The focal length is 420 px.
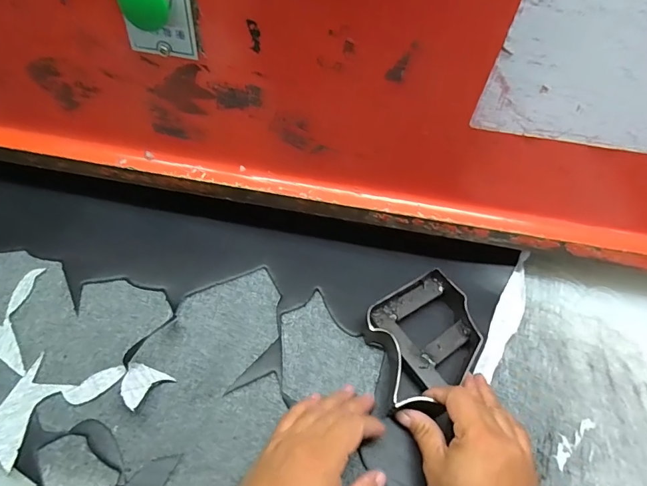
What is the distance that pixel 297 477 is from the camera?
302 mm

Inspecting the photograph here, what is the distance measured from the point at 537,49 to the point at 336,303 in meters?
0.288

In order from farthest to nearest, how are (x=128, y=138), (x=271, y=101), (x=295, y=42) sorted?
(x=128, y=138)
(x=271, y=101)
(x=295, y=42)

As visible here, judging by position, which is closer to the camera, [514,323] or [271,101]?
[271,101]

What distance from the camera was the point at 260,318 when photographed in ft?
1.425

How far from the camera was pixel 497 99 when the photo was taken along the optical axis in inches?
14.11

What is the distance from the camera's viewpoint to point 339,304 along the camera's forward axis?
0.453 metres

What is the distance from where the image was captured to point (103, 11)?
1.113 ft

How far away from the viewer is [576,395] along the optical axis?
1.375 ft

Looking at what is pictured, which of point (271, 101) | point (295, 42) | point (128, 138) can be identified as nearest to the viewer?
point (295, 42)

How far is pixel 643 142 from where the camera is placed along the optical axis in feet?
1.219

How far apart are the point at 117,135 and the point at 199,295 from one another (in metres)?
0.192

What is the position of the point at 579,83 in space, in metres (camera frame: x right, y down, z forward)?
(0.201, -0.126, 0.341)

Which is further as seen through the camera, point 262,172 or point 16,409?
point 262,172

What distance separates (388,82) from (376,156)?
0.303ft

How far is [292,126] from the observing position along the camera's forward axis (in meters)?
0.406

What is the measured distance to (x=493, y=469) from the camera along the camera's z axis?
307 millimetres

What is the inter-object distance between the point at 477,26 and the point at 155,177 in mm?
342

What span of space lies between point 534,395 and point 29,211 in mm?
597

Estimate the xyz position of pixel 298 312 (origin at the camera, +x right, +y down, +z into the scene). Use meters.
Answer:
(-0.027, 0.073, 0.442)

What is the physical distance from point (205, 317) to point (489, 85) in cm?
33.8

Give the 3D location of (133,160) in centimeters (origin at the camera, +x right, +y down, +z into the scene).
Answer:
(-20.7, -9.0, 44.9)

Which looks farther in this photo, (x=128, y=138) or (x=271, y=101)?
(x=128, y=138)
